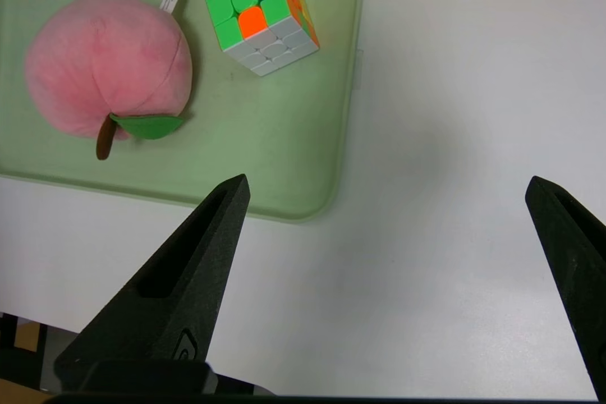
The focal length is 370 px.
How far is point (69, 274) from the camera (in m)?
0.356
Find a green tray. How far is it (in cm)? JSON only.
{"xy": [263, 129], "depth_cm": 30.3}
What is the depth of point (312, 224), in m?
0.294
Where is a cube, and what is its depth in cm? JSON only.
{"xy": [265, 32], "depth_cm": 24.3}
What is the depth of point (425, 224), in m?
0.273
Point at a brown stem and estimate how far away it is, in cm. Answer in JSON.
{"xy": [106, 135], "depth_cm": 27.5}
